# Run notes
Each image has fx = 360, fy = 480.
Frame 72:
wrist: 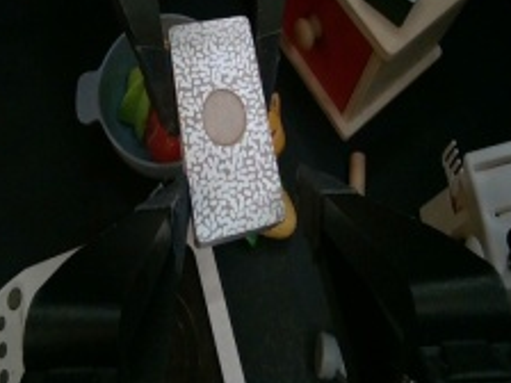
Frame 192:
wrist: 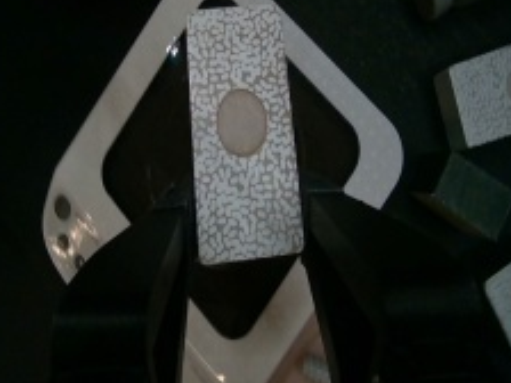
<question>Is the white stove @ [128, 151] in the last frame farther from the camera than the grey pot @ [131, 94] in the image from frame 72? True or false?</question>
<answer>False</answer>
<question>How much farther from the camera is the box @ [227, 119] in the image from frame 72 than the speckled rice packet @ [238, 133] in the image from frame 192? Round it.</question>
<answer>3 centimeters</answer>
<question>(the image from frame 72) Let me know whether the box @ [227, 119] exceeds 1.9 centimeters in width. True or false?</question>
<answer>True</answer>
